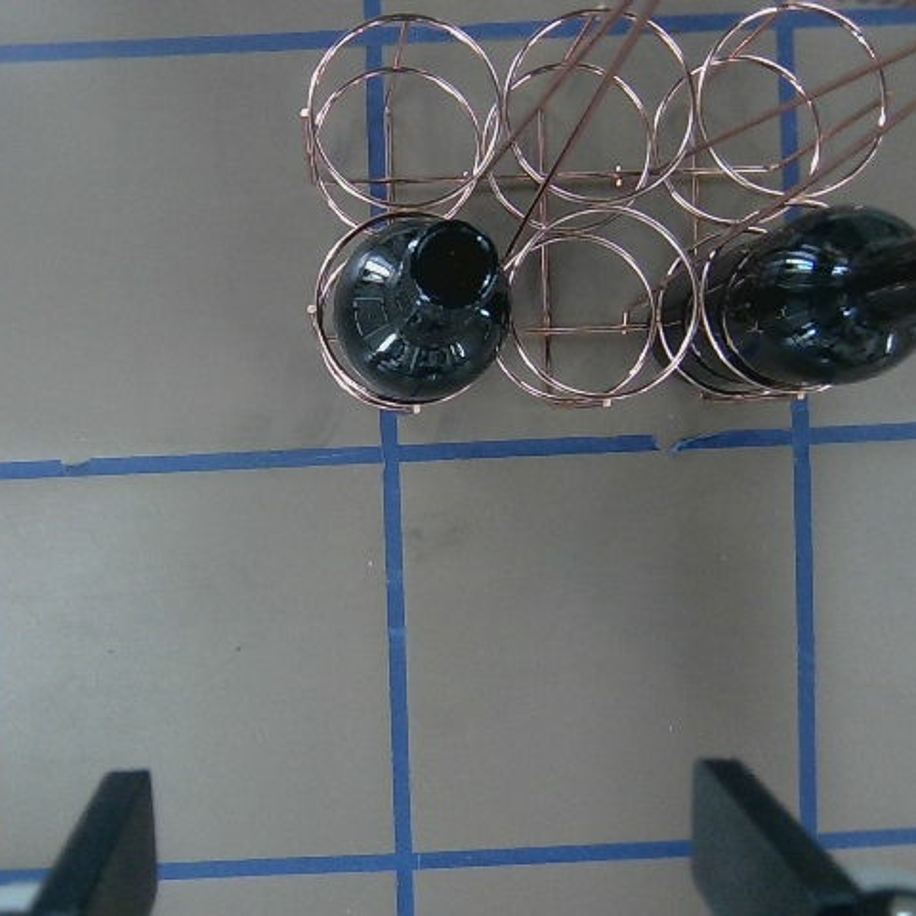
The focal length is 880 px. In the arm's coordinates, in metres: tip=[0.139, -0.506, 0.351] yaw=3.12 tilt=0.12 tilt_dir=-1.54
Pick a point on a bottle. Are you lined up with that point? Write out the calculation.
Bottle: at (420, 296)
Where the gripper would land: (379, 574)
Error right in the image ≈ 0.009 m
Error up in the image ≈ 0.108 m
Image right, in the arm's axes = (cos(yaw), sin(yaw)) = (cos(3.12), sin(3.12)) = (-1.000, 0.022)
Image up, in the arm's axes = (-sin(yaw), cos(yaw)) = (-0.022, -1.000)
Move = error right * image right + error up * image up = 0.009 * (-1.000, 0.022) + 0.108 * (-0.022, -1.000) = (-0.011, -0.108) m
New position = tip + move = (0.139, -0.506) + (-0.011, -0.108) = (0.128, -0.614) m
Distance to move = sqrt((-0.011)^2 + (-0.108)^2) = 0.109 m
Lined up (within 0.02 m)? 0.109 >= 0.02, so no
